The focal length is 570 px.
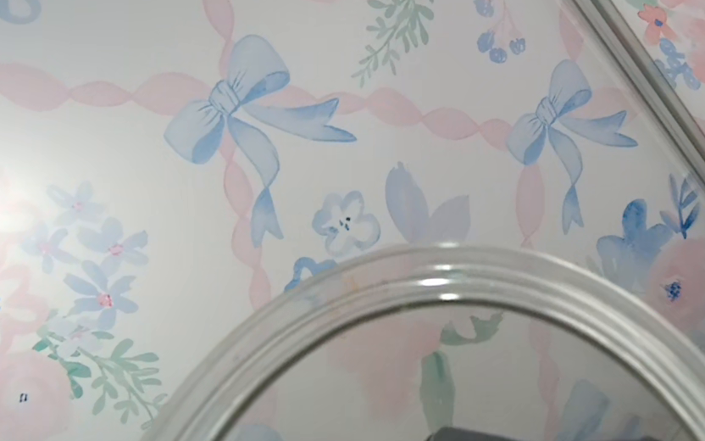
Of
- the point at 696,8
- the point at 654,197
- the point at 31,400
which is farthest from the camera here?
the point at 654,197

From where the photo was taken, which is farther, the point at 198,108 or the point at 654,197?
the point at 654,197

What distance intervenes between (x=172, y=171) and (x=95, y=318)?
0.15 m

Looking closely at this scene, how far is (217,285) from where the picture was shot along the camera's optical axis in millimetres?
638

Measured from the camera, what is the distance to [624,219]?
2.349 ft

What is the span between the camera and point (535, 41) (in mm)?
682

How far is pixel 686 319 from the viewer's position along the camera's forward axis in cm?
74.1

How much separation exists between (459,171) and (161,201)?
321 millimetres

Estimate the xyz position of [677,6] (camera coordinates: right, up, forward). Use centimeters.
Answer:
(36.5, 22.6, 57.7)

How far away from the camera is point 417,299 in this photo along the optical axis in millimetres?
98

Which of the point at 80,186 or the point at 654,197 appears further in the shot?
the point at 654,197

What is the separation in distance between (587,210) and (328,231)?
0.34m

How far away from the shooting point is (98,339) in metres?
0.63

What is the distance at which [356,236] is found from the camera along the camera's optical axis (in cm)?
65.8

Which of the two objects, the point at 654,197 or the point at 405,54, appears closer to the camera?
the point at 405,54

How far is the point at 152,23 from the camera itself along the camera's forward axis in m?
0.61

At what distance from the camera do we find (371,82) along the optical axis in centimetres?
64.8

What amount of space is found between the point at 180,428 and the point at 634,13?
0.72 meters

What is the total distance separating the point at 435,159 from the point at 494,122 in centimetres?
8.8

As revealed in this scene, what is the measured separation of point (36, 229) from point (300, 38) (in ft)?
1.00

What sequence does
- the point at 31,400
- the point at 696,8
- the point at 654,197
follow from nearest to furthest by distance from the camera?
the point at 696,8, the point at 31,400, the point at 654,197

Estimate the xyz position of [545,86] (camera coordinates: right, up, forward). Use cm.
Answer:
(24.6, 15.9, 68.8)

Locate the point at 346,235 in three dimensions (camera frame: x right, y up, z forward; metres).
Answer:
(-0.001, -0.015, 0.656)
